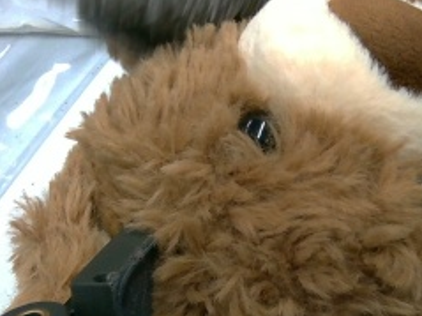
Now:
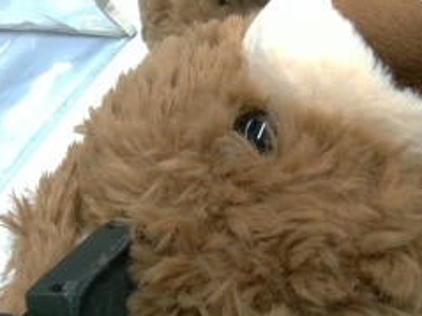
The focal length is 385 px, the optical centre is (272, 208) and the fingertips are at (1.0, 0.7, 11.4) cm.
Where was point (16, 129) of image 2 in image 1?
[19, 130]
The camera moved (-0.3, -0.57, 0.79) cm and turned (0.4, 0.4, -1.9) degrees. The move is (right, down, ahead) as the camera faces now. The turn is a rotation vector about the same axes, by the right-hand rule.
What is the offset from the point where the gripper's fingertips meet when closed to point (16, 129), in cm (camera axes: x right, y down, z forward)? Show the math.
Same point in image 1: (19, 130)
Lens distortion: small
Without the rotation = (19, 130) rotated by (-0.4, -0.4, 1.9) degrees = (18, 124)
Parallax in y = 124 − 129 = -5 px, too small to triangulate
Depth by eye ≈ 25.5 cm
Right of the camera ≈ -17.1 cm
Down from the camera ≈ -5.3 cm
From the fingertips = (right, down, depth) − fingertips = (-17.1, -5.3, 25.5) − (1.0, 0.7, 11.4) = (-18.1, -6.0, 14.1) cm
Between the fingers? no
